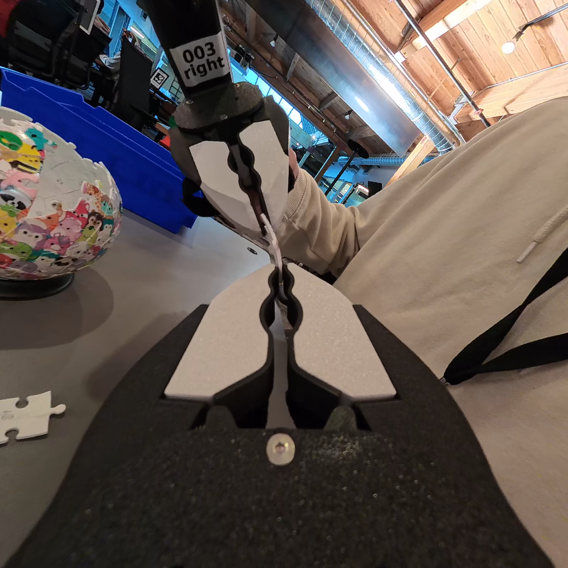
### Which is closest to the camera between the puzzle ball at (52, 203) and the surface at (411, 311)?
the puzzle ball at (52, 203)

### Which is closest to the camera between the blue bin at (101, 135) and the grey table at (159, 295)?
the grey table

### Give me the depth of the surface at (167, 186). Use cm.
approx. 41.8 centimetres

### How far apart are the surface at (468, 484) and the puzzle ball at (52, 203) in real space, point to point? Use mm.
approx. 241 millimetres

